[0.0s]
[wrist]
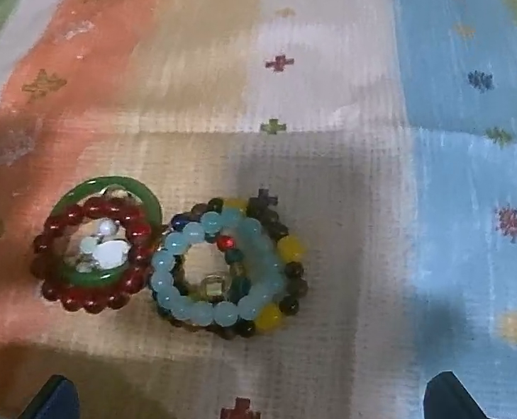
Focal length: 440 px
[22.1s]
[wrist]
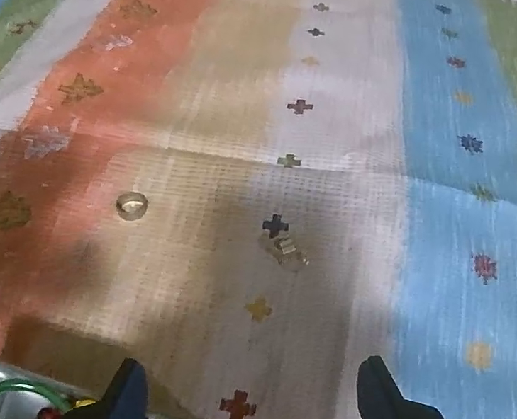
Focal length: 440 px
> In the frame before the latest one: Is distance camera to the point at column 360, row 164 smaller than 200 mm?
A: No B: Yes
A
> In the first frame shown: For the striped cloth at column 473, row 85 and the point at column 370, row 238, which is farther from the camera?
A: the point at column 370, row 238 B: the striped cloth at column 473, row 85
B
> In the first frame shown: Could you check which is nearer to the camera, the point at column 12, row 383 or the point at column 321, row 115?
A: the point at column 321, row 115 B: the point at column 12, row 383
B
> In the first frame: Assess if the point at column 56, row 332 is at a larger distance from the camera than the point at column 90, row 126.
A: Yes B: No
B
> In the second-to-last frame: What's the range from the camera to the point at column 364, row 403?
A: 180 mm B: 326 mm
A
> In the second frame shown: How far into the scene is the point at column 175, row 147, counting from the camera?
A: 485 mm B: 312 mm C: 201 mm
B
